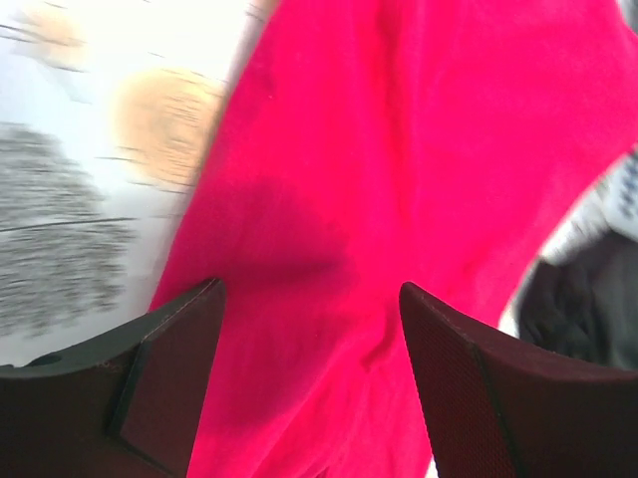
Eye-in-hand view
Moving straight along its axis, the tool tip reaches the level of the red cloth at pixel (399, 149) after seven centimetres.
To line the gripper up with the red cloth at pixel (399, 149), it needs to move four centimetres to the right.
